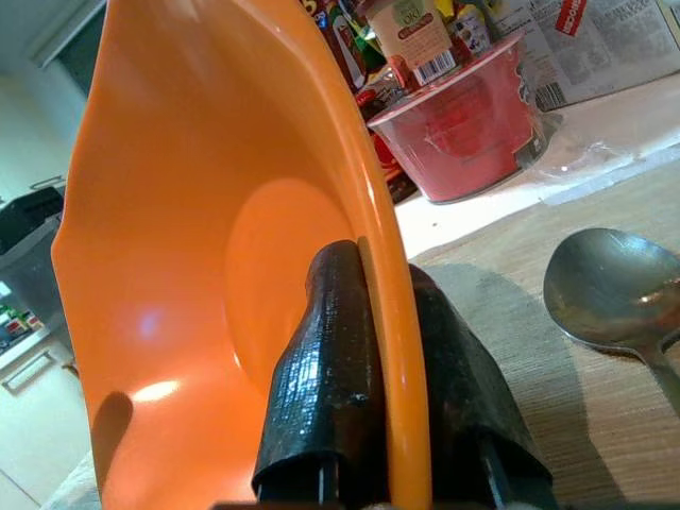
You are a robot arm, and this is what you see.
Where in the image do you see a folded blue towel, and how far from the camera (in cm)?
not in this picture
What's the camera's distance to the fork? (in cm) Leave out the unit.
not in frame
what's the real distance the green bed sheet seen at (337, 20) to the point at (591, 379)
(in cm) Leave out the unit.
green bed sheet not visible
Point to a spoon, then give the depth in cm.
(616, 296), 13.4 centimetres
